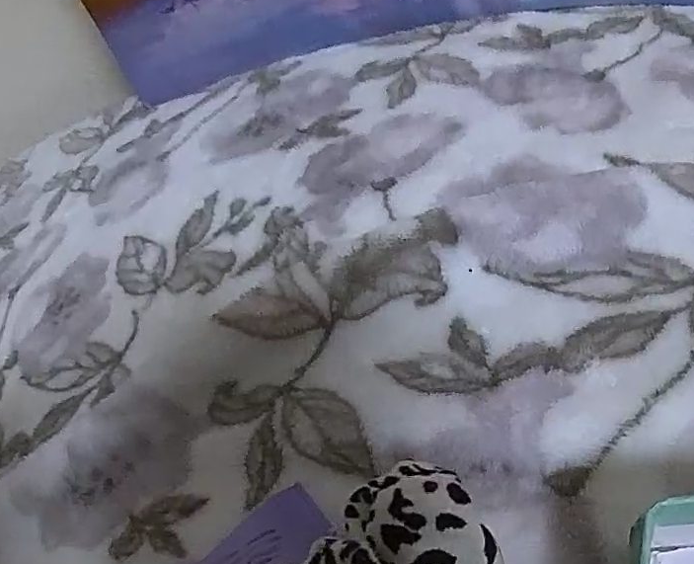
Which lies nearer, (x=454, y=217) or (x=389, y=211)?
(x=454, y=217)

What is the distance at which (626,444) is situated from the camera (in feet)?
0.440

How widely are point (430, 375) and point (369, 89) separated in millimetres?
163

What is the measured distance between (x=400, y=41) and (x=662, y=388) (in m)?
0.230

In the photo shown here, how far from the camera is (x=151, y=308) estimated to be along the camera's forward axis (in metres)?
0.236

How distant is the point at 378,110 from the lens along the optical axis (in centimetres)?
26.4

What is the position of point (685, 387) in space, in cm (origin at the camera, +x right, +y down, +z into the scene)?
(8.7, 2.2, 13.8)

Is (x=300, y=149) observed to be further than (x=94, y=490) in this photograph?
Yes

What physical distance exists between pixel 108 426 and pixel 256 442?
0.185ft

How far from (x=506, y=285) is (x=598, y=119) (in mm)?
90

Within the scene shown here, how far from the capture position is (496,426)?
150 millimetres

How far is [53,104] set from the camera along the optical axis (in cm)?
43.4

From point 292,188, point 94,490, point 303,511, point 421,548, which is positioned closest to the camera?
point 421,548

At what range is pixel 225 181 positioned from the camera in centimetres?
27.2

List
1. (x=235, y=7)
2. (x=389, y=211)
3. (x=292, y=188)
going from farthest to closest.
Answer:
(x=235, y=7) → (x=292, y=188) → (x=389, y=211)

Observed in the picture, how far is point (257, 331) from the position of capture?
0.628ft

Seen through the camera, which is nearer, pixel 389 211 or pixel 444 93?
pixel 389 211

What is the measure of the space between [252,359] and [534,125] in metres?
0.137

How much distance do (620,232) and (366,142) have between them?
0.115 m

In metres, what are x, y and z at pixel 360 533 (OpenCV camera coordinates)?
(0.003, 0.050, 0.113)

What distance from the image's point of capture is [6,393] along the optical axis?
24.8 centimetres

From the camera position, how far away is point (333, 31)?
0.318m

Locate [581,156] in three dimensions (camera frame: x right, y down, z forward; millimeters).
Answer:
(82, -49, 206)
